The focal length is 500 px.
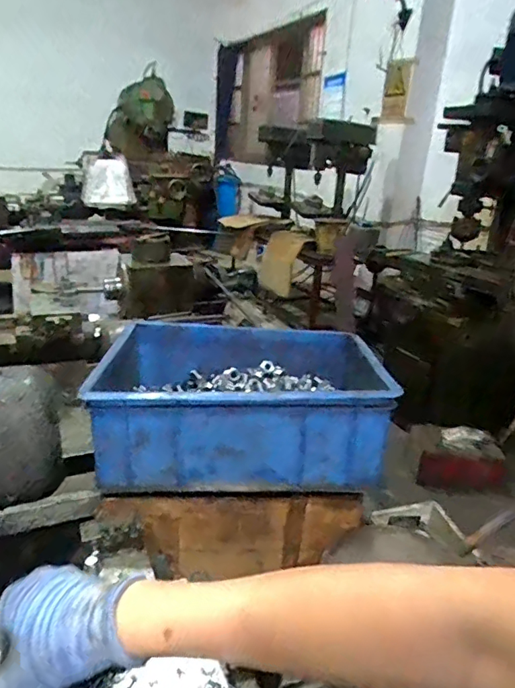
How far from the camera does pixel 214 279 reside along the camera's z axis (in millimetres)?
1408

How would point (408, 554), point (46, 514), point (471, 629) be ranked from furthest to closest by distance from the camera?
point (46, 514) → point (408, 554) → point (471, 629)

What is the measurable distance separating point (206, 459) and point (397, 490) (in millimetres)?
1592

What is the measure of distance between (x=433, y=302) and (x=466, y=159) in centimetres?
62.9

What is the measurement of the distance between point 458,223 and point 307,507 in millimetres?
2171

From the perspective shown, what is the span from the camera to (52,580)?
14.04 inches

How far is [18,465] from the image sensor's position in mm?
652

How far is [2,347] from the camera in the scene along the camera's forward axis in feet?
4.065

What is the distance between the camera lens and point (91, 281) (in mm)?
2798

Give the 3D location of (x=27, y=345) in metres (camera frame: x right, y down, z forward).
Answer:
(-0.564, 0.002, 1.239)

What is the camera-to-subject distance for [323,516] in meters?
0.690

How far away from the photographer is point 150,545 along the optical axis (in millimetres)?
692

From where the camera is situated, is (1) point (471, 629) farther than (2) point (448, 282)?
No

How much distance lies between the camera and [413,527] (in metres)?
0.854

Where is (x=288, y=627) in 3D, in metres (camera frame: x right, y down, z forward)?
(0.019, 0.169, 0.301)

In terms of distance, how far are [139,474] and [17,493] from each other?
0.165 metres

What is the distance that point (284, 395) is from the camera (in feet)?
2.021

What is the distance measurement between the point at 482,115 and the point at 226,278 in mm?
1308

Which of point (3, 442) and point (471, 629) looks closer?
point (471, 629)

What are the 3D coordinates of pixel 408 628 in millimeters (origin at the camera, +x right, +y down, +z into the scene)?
(84, 158, 280)

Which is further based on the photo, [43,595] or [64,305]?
[64,305]

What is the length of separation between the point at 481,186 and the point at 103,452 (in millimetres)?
2311

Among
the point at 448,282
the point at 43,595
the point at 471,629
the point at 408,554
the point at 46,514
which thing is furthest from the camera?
the point at 448,282
